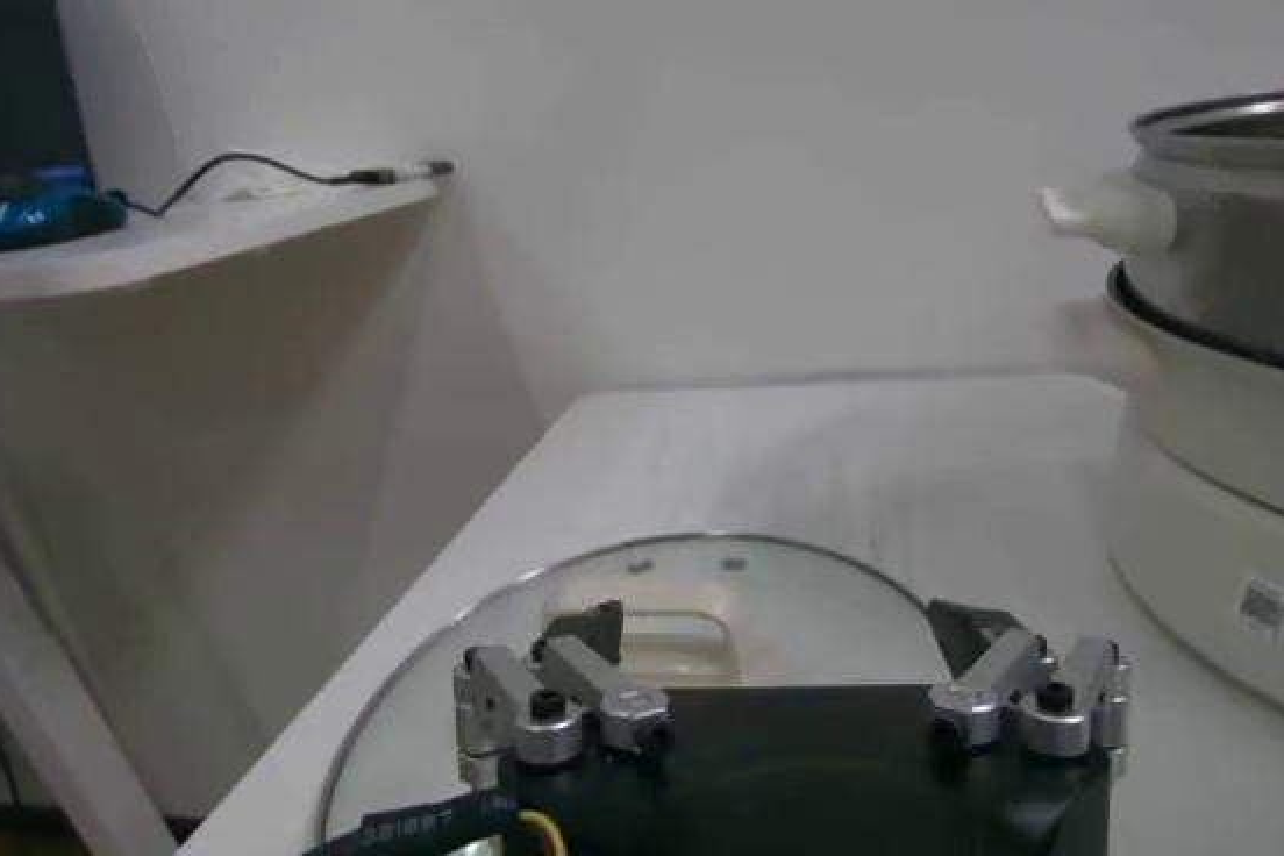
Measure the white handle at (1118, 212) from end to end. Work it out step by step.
Real size ≈ 4.9 cm
Opposite edges: (1043, 212), (1175, 212)
Size in pixels = 1175 − 1043 = 132 px
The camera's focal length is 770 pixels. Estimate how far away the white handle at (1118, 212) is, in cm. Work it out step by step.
Distance from the camera = focal length × real size ÷ size in pixels = 770 × 4.9 ÷ 132 = 28.6 cm
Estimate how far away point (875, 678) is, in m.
0.350
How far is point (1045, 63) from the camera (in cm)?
57.6
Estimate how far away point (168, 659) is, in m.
0.960
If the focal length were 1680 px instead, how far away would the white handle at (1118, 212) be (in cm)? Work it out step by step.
Distance from the camera = focal length × real size ÷ size in pixels = 1680 × 4.9 ÷ 132 = 62.4 cm
